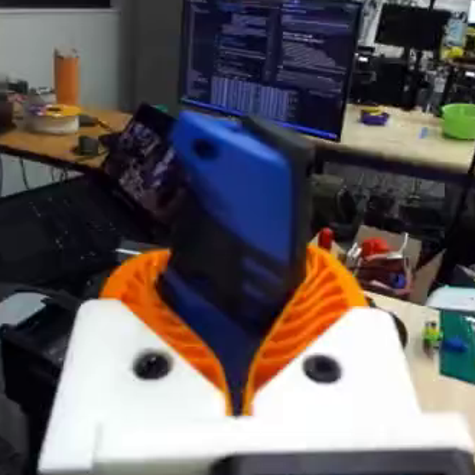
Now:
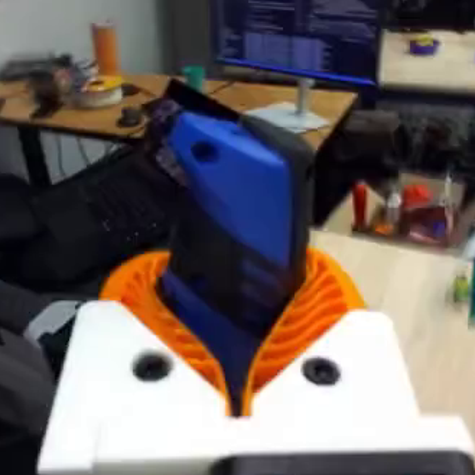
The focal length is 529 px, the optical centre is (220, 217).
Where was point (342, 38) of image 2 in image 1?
[309, 91]
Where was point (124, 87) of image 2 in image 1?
[82, 118]
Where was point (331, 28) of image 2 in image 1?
[299, 80]
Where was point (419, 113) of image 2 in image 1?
[362, 182]
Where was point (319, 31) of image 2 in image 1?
[287, 81]
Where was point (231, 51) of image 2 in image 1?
[198, 93]
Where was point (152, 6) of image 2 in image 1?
[114, 49]
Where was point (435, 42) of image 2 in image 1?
[384, 114]
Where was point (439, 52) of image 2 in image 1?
[388, 124]
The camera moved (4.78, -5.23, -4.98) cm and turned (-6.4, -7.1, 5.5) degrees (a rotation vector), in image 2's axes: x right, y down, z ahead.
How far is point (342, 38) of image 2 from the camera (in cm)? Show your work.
In image 1: (309, 91)
Lens distortion: small
With the camera's turn undone = (309, 91) rotated by (6.4, 7.1, -5.5) degrees = (366, 10)
Parallax in y = 10 − 38 = -28 px
Pixels from centre = 10 − 217 = -207 px
Depth = (focal length × move down − pixels from centre × move ahead) ÷ parallax = (529 × (-5.23) − (-207) × (-4.98)) ÷ (-28) = (-2766.67 − 1030.86) ÷ (-28) = -3797.53 ÷ (-28) = 135.6 cm
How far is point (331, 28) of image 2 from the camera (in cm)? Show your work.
In image 1: (299, 80)
Lens distortion: small
With the camera's turn undone = (299, 80) rotated by (6.4, 7.1, -5.5) degrees = (354, 0)
Parallax in y = 0 − 28 = -28 px
Pixels from centre = 0 − 217 = -217 px
Depth = (focal length × move down − pixels from centre × move ahead) ÷ parallax = (529 × (-5.23) − (-217) × (-4.98)) ÷ (-28) = (-2766.67 − 1080.66) ÷ (-28) = -3847.33 ÷ (-28) = 137.4 cm
